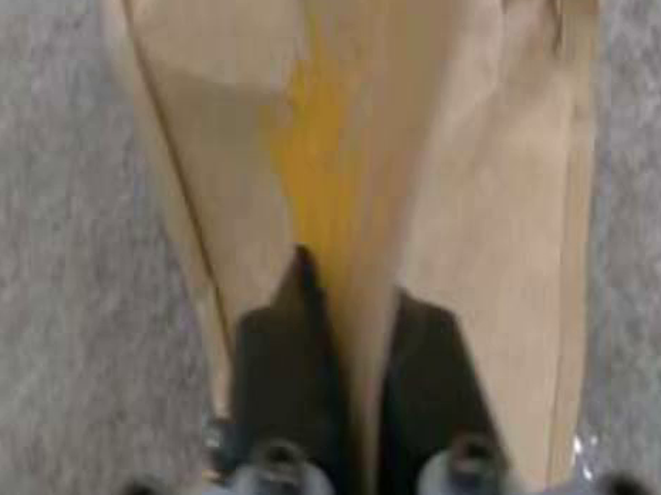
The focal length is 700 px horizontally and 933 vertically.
The spot at pixel <657, 262> or the spot at pixel <481, 435>, which one's closer? The spot at pixel <481, 435>.
From where this photo was taken, how far away is the spot at pixel <27, 333>? 0.176 m.
From the spot at pixel <179, 408>, how far is the spot at pixel <492, 169>? 0.092 m.
depth from camera for the spot at pixel <587, 192> 0.192 m.
